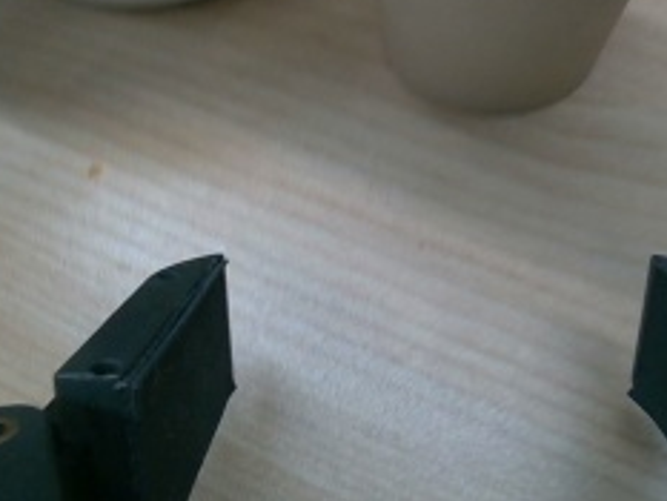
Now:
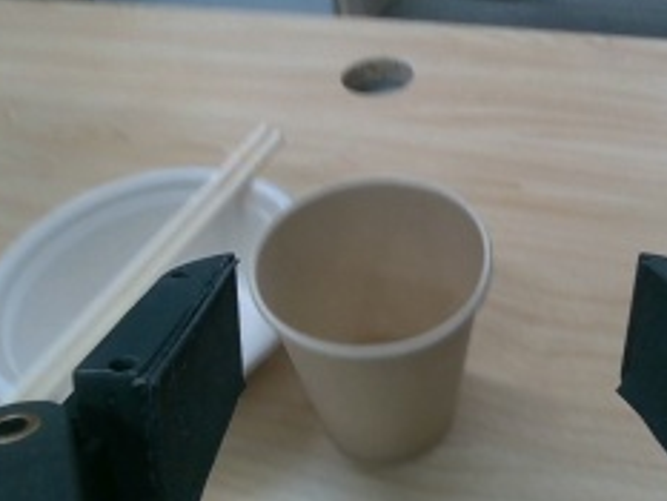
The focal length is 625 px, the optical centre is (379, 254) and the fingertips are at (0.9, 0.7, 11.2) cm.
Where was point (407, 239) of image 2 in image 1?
out of view
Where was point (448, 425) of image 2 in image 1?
[583, 77]
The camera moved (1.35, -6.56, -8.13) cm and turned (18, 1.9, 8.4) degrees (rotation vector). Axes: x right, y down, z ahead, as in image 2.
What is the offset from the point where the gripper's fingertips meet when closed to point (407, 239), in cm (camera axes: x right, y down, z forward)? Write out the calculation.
Match in image 1: out of view, so can't triangulate
Depth ≈ 22.1 cm
Right of the camera = (x - centre x) · depth / focal length = (407 - 379) · 22.1 / 625 = 1.0 cm
Down from the camera = (y - centre y) · depth / focal length = (239 - 254) · 22.1 / 625 = -0.5 cm
Offset = (right, down, depth) - fingertips = (1.0, -0.5, 22.1) - (0.9, 0.7, 11.2) = (0.1, -1.2, 10.9) cm
Would closing now pinch that exact spot? no
